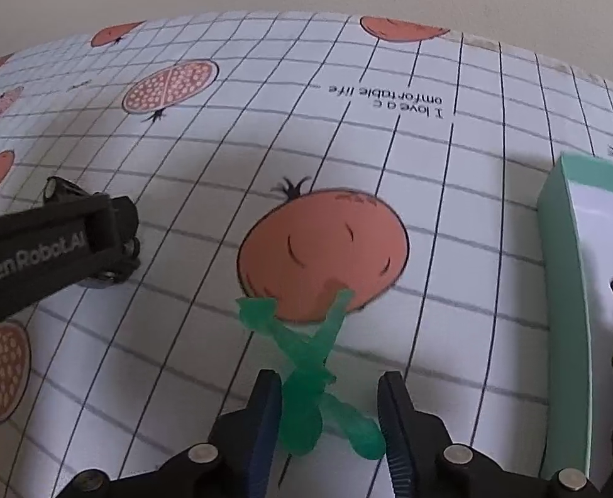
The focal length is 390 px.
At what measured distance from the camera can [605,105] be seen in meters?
0.196

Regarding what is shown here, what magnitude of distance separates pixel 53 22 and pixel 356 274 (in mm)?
520

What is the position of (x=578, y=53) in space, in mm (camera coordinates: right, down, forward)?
(206, -158, 216)

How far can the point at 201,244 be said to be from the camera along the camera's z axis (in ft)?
0.548

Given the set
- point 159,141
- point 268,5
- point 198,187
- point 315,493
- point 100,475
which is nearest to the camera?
point 100,475

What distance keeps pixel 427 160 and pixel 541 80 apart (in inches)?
5.12

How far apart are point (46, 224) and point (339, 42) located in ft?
0.791

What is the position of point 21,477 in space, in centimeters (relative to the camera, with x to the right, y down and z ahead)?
(-13.1, 9.8, 11.5)

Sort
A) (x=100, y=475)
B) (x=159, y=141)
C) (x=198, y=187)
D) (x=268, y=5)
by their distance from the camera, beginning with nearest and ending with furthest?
1. (x=100, y=475)
2. (x=198, y=187)
3. (x=159, y=141)
4. (x=268, y=5)

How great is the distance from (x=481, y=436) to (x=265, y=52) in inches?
10.39

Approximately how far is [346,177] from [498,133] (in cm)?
9.1

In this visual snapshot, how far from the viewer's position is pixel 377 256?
0.504 ft

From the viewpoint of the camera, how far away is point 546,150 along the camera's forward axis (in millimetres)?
177

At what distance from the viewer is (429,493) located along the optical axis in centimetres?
6.4

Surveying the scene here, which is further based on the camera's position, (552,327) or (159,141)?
(159,141)

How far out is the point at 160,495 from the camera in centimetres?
6.0

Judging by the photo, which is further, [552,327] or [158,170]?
[158,170]

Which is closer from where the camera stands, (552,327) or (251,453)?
(251,453)

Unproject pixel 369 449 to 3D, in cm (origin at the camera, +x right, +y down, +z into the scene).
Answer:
(1.9, 6.3, 10.9)

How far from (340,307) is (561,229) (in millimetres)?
92

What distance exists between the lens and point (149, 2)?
0.318 meters

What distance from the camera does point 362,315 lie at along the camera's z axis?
0.141m

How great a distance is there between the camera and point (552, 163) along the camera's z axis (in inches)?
6.76
